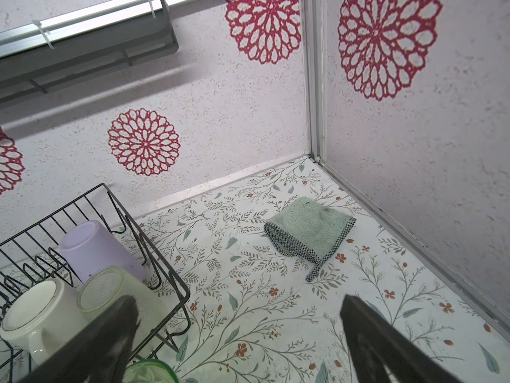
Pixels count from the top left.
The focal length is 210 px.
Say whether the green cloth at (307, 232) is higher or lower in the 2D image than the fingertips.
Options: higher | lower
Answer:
higher
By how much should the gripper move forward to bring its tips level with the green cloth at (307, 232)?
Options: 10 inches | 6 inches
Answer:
10 inches
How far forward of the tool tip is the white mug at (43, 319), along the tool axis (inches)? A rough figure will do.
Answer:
5 inches
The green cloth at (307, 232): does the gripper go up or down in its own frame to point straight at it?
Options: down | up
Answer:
down
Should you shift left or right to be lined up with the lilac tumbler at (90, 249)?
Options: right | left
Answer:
left
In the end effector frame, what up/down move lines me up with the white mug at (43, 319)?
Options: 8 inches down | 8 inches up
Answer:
8 inches down
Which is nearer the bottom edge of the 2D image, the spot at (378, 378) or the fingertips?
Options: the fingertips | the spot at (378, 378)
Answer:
the spot at (378, 378)
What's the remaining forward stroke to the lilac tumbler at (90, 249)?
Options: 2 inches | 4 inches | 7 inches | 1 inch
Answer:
7 inches
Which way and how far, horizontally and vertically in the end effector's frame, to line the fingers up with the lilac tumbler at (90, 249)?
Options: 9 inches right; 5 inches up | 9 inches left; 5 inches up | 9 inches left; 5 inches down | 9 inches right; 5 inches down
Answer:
9 inches left; 5 inches down
